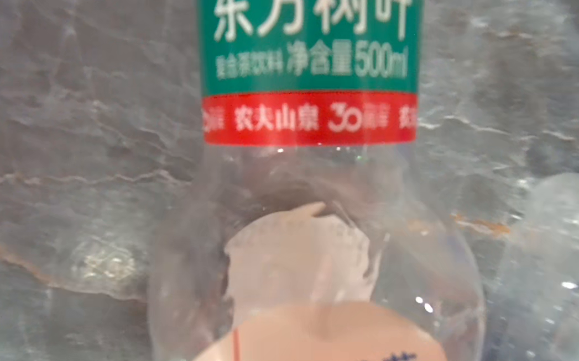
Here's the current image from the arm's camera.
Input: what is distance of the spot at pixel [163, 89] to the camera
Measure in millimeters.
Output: About 106 millimeters from the camera.
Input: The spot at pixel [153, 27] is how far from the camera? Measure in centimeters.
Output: About 10.5 centimeters from the camera.
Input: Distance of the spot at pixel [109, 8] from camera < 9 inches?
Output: Yep
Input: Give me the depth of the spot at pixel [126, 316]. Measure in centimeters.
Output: Approximately 11.2 centimeters.
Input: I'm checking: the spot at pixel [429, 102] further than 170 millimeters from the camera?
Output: Nope
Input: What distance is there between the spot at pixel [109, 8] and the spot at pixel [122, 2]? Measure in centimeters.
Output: Estimated: 0.3 centimeters.
